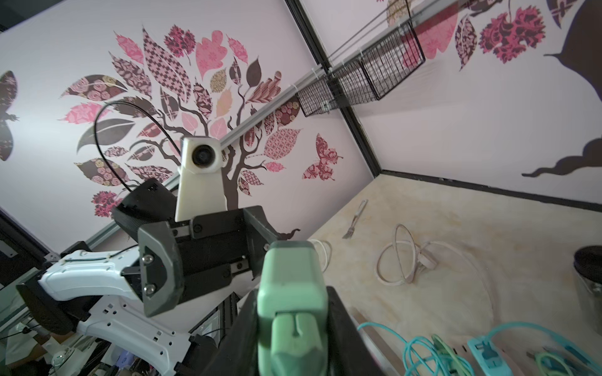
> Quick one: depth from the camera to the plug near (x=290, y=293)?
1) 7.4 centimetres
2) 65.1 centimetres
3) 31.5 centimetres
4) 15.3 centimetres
1) 7.4 centimetres
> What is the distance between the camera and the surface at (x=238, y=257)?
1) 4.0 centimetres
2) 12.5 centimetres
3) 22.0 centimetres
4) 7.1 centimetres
3) 22.0 centimetres
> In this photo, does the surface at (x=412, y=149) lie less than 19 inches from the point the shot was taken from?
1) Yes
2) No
2) No
